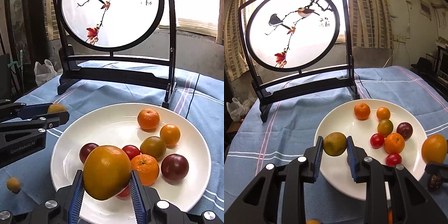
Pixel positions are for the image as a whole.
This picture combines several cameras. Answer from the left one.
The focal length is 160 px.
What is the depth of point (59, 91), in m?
0.497
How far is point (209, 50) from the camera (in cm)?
73.8
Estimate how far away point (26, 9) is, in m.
0.993
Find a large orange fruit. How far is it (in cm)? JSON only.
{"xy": [106, 171], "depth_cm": 10.1}
